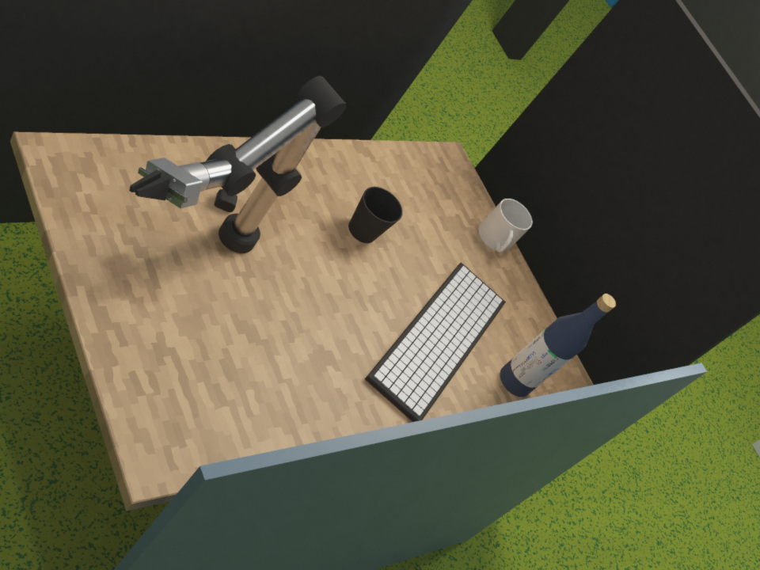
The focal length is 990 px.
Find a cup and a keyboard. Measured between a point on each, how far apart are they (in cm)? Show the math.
Cup: pixel (380, 208), depth ≈ 205.8 cm
Keyboard: pixel (435, 343), depth ≈ 196.1 cm
Offset across the image ≈ 29.5 cm
Depth offset = 205.8 - 196.1 = 9.7 cm
Distance = √(offset across the image² + depth offset²) = √(29.5² + 9.7²) = 31.1 cm
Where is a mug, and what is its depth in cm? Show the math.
Position in the image: (505, 225)
Edges: (486, 244), (523, 206)
Apparent size = √((523 - 486)² + (244 - 206)²) = 53 px
Real size ≈ 12.4 cm
Distance from the camera = focal length × real size / apparent size = 990 × 12.4 / 53 = 231.6 cm
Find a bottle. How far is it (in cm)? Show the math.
Position in the image: (552, 348)
Edges: (546, 327), (571, 358)
Apparent size = √((571 - 546)² + (358 - 327)²) = 40 px
Real size ≈ 7.5 cm
Distance from the camera = focal length × real size / apparent size = 990 × 7.5 / 40 = 185.6 cm
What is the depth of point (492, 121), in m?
3.693
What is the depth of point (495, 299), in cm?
212.3
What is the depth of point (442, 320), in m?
2.009
